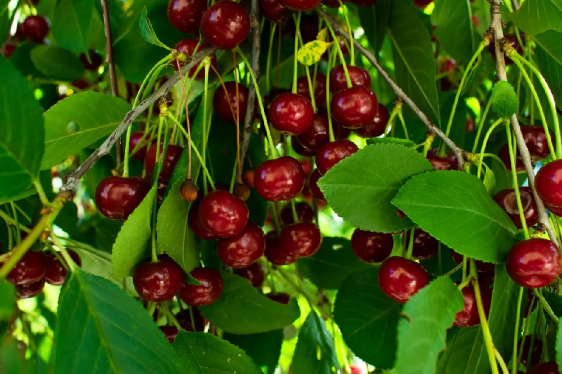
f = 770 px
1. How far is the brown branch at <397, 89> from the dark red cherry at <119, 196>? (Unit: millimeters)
124mm
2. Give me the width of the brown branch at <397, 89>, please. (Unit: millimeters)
3mm
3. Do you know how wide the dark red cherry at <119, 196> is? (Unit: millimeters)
21mm
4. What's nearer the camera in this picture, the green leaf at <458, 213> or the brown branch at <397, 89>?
the green leaf
